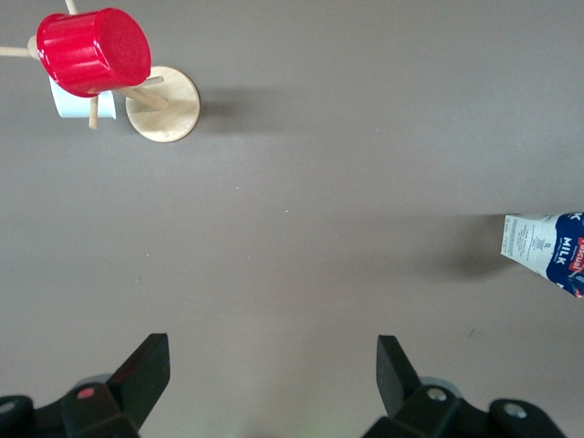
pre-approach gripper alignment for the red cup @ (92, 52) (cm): 16.6 to the left / 19.7 up
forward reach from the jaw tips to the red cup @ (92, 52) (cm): 15.8
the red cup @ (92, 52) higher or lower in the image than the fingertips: higher
